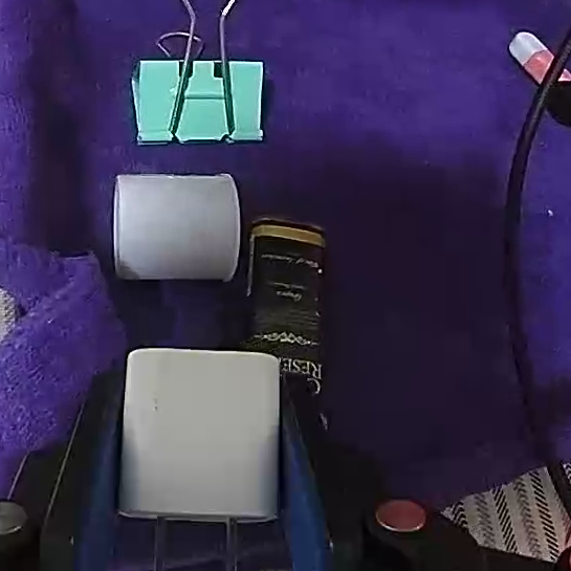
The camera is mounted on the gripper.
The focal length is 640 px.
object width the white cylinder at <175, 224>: 1.3 inches.
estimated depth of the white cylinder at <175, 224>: 6.4 inches.
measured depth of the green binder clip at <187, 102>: 8.0 inches.
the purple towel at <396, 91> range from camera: 9.6 inches.
